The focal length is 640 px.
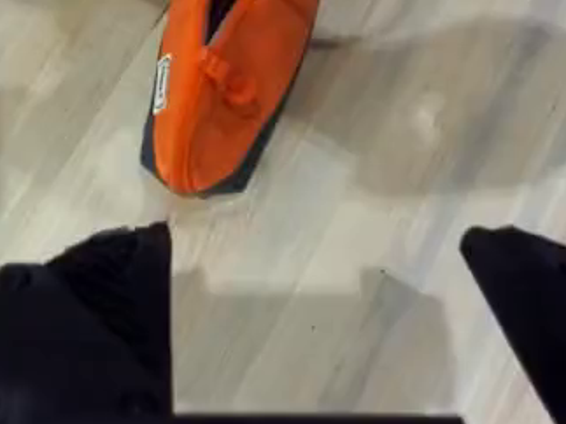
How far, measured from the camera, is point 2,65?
450 mm

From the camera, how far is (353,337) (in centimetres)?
42.6

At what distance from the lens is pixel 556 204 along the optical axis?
45.4 centimetres

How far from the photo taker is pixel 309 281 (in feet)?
1.416

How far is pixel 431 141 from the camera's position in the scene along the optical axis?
1.503 feet

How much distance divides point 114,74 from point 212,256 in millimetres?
154

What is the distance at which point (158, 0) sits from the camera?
469 mm

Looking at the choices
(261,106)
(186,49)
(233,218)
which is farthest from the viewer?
(233,218)

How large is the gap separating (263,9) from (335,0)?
0.118m

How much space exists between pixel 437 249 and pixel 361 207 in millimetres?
54

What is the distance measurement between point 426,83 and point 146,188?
0.209m

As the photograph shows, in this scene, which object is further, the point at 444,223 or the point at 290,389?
the point at 444,223

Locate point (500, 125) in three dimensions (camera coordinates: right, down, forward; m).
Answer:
(0.145, -0.059, 0.464)

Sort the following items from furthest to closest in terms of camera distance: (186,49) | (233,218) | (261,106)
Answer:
(233,218), (261,106), (186,49)

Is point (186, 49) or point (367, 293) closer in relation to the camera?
point (186, 49)

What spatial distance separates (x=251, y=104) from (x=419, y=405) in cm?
21.5

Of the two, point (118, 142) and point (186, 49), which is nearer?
point (186, 49)

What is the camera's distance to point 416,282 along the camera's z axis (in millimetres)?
436

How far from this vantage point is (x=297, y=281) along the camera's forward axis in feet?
1.414

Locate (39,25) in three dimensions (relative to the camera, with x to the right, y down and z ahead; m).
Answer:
(-0.184, -0.142, 0.459)

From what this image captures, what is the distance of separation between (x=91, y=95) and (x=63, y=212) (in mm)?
90

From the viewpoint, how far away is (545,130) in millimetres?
464

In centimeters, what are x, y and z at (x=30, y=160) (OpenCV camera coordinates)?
(-18.1, -3.7, 43.6)
